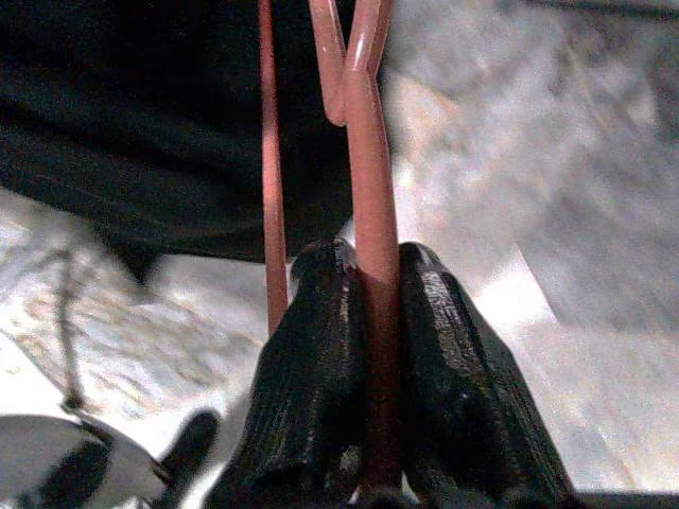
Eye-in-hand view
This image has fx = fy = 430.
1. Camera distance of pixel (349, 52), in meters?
Approx. 0.103 m
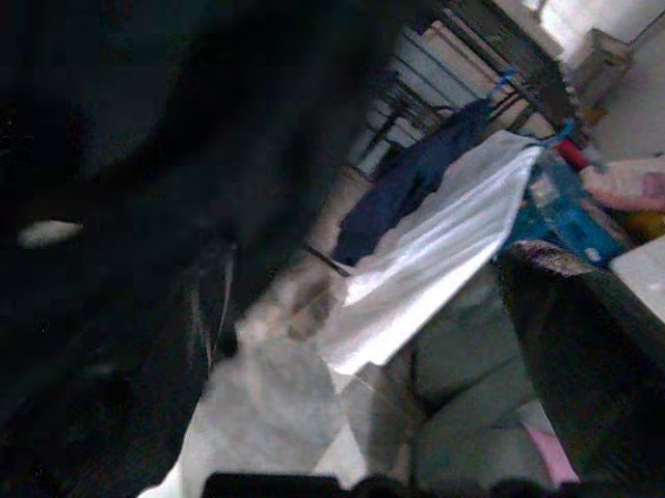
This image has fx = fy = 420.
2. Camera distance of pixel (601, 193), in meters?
Approx. 1.171 m
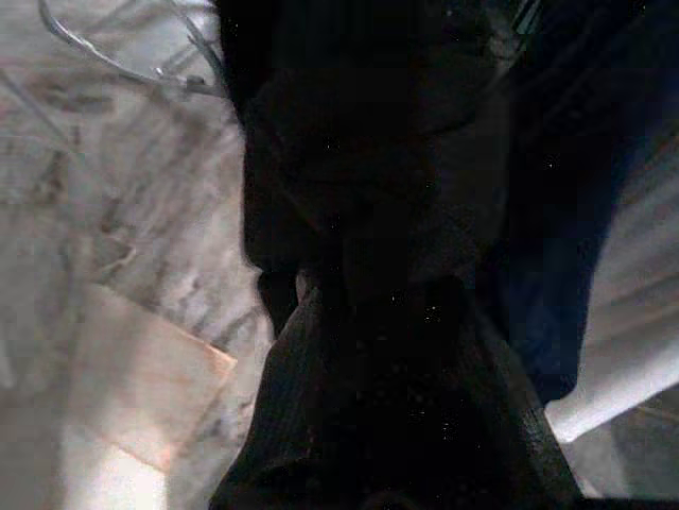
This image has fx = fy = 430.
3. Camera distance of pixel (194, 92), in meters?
Approx. 1.091 m
